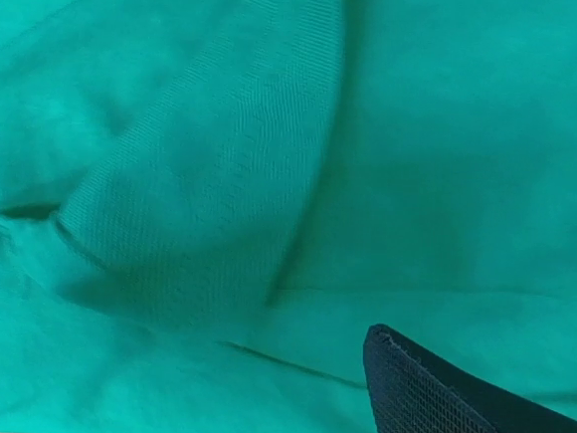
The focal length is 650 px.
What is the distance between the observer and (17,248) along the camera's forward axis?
201mm

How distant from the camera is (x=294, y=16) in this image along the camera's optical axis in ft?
0.542

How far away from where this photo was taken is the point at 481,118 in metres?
0.167

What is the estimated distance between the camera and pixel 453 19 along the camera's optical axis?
0.527ft

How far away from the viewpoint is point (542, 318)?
0.179m

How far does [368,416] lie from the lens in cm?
20.0

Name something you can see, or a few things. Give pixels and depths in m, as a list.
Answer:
- green t-shirt (188, 117): 0.177 m

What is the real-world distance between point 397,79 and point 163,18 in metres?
0.063

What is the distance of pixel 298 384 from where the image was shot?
0.201m

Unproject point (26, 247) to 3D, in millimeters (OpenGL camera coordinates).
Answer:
(-84, -10, -198)

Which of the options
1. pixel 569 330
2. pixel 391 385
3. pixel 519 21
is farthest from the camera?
pixel 569 330

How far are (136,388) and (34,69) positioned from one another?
0.355ft

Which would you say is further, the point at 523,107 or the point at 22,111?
the point at 22,111

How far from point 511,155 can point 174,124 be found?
0.087 m

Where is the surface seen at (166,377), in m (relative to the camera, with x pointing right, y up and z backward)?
(-0.040, -0.053, -0.209)

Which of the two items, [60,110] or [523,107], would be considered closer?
[523,107]

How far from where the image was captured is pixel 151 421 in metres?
0.216
